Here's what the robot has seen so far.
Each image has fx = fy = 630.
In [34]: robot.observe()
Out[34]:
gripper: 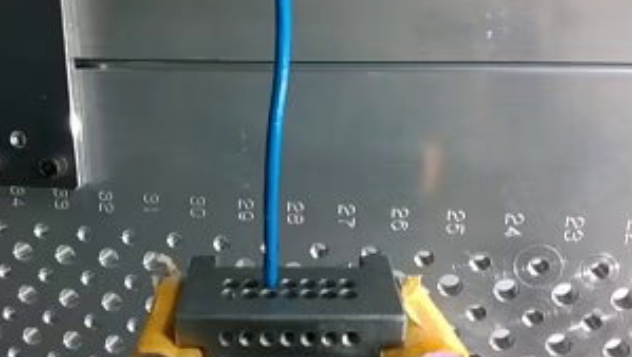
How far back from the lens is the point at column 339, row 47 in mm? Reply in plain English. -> Estimated at 230 millimeters.
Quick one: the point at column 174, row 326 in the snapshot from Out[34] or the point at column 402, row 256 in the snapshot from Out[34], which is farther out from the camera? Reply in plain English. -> I'd go with the point at column 402, row 256 in the snapshot from Out[34].
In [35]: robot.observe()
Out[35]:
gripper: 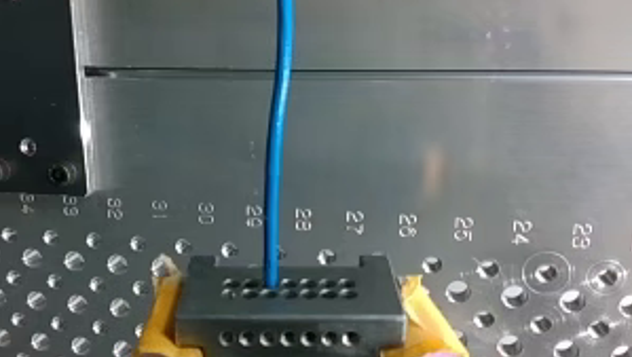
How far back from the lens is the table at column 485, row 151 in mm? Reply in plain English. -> The table at column 485, row 151 sits about 231 millimeters away.
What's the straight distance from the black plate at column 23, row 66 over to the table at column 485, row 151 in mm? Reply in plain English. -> It's about 179 millimeters.
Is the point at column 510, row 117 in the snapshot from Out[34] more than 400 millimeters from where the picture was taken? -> no
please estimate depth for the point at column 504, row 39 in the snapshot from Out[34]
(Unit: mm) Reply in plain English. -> It's roughly 221 millimeters from the lens.
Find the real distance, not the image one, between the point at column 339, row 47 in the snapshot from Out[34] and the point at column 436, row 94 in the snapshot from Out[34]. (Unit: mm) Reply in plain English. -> Somewhere around 38 millimeters.
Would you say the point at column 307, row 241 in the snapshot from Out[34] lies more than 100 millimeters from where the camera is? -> yes
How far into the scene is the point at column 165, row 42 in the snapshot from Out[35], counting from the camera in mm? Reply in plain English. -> Estimated at 241 millimeters.
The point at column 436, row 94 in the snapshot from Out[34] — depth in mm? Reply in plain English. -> The point at column 436, row 94 in the snapshot from Out[34] sits about 228 millimeters away.
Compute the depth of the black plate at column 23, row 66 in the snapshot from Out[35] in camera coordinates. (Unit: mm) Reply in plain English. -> It's roughly 248 millimeters from the lens.
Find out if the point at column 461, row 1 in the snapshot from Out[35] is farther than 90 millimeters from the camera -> yes
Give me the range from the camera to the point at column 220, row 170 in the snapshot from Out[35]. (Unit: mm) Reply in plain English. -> The depth is 248 millimeters.
